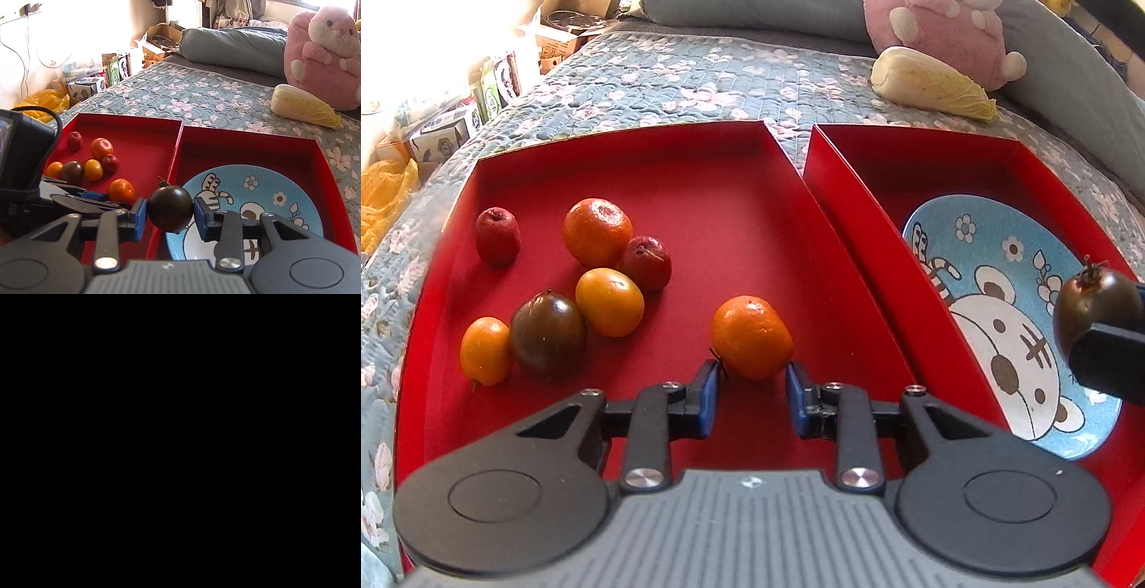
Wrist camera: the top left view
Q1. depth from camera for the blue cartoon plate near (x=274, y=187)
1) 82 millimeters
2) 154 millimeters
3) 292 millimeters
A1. 3

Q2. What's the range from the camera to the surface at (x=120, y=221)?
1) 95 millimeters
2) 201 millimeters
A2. 1

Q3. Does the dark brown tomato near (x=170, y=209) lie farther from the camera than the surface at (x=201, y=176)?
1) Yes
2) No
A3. 2

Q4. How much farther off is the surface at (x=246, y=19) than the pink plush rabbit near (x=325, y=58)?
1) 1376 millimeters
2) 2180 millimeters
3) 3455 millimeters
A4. 1

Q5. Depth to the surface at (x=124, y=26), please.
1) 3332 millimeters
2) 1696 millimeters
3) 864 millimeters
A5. 2

